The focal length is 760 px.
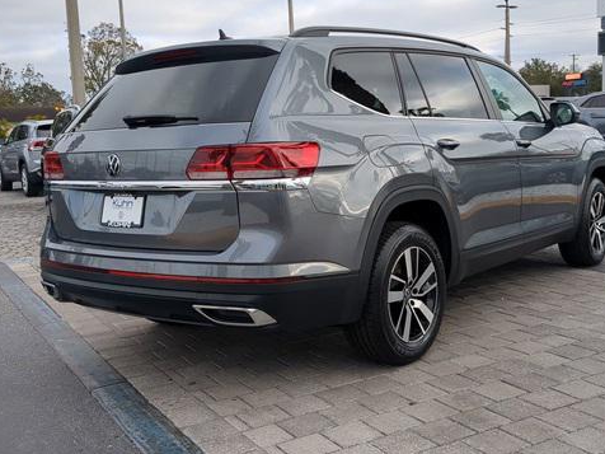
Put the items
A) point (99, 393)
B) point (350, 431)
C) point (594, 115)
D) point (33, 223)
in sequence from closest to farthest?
point (350, 431) < point (99, 393) < point (33, 223) < point (594, 115)

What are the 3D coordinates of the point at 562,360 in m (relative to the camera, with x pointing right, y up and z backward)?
(1.48, -0.76, -4.29)

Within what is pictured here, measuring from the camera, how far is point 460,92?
198 inches

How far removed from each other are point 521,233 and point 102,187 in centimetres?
300

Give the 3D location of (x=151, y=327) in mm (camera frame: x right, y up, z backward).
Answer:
(-1057, -705, -5338)

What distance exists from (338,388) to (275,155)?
1.31m

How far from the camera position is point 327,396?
390cm

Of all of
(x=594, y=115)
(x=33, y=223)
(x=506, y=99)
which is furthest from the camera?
(x=594, y=115)

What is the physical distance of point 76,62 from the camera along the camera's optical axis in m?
15.0

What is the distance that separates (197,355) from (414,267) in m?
1.45

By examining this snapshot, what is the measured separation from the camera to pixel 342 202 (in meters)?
3.76

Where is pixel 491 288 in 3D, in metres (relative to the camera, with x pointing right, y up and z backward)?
(1.55, -0.50, -6.18)

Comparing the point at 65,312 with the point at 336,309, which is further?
the point at 65,312

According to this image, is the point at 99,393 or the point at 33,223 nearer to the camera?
the point at 99,393

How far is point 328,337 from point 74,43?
12.0 m

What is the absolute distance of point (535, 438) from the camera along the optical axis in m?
3.29

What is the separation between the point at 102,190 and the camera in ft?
13.3

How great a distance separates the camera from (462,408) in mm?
3649

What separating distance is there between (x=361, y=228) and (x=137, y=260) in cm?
114

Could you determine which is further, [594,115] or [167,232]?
[594,115]

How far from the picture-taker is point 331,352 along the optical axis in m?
4.60

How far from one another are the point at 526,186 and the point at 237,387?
8.82ft

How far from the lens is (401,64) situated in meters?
4.61
